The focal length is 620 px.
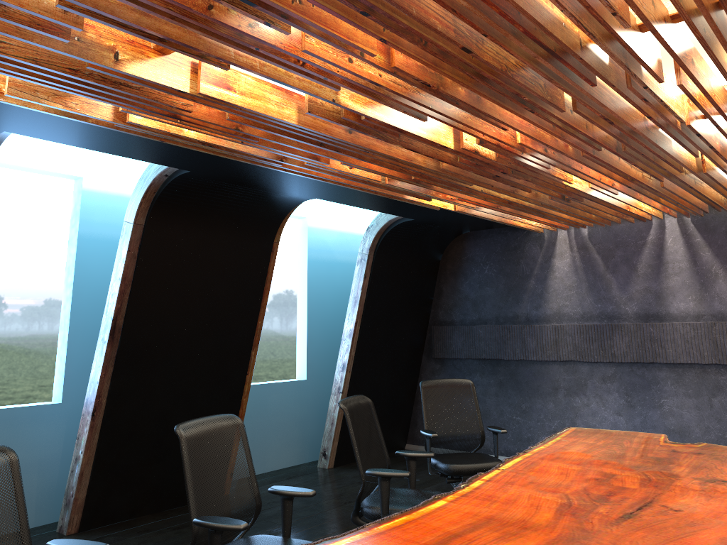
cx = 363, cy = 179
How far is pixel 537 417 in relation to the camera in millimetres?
7912

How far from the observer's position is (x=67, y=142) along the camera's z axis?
448 centimetres

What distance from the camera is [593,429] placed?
5507 millimetres

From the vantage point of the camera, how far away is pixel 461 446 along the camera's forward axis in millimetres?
5808

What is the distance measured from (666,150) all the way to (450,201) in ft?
6.99

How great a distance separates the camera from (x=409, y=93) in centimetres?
337

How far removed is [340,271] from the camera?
9322mm

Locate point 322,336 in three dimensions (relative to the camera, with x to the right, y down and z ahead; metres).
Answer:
(-0.58, 2.22, 8.82)

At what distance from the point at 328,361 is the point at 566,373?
10.6 feet

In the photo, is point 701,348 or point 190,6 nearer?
point 190,6

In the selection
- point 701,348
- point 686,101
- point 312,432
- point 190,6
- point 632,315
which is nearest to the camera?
point 190,6

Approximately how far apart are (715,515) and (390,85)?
2.61m

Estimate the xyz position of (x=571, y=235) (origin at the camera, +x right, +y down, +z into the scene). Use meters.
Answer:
(2.69, 0.72, 8.04)

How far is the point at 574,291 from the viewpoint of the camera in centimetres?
789

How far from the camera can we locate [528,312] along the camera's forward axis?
8.23 metres

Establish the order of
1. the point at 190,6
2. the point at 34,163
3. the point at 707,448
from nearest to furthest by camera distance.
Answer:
the point at 190,6
the point at 707,448
the point at 34,163

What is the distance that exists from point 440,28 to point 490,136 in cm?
157

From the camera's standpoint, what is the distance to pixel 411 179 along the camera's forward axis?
5227 millimetres

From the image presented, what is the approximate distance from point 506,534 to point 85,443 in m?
4.13

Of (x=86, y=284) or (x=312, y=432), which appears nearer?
(x=86, y=284)

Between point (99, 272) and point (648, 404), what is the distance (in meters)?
6.25

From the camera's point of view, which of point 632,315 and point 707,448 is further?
point 632,315

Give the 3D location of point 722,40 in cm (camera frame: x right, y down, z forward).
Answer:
(156, -61, 271)
